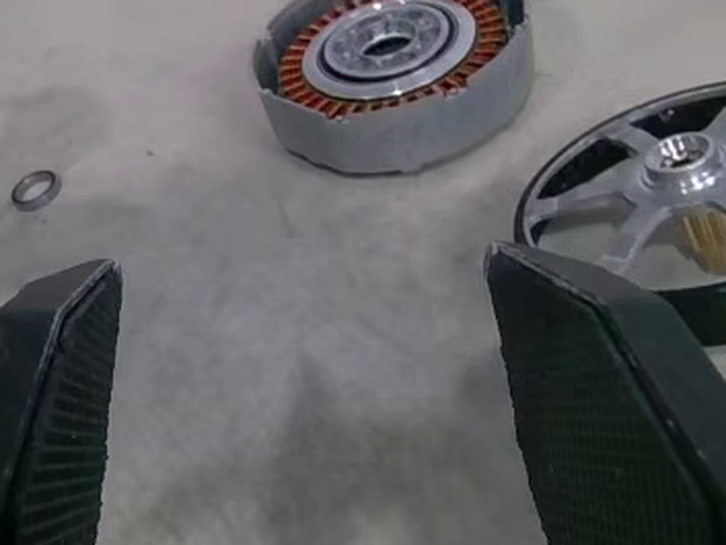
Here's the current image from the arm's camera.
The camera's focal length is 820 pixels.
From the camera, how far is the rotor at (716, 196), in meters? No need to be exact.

0.17

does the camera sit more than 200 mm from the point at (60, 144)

yes

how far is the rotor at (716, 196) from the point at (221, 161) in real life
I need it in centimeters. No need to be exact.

15

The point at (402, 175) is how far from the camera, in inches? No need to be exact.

9

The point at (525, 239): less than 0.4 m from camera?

yes

